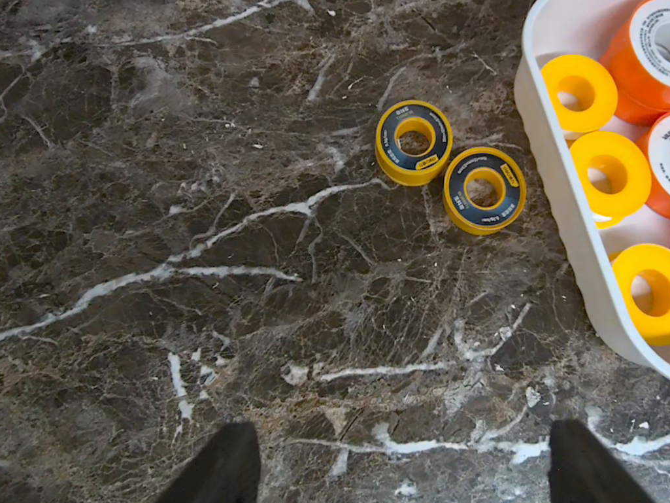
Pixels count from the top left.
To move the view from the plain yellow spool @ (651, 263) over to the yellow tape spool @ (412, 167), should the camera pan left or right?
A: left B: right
A: left
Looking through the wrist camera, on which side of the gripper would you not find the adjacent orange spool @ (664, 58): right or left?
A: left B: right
A: left
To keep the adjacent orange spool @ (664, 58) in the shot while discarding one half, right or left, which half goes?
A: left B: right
A: left
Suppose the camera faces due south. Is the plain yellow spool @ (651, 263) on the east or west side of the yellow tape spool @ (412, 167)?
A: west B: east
A: west
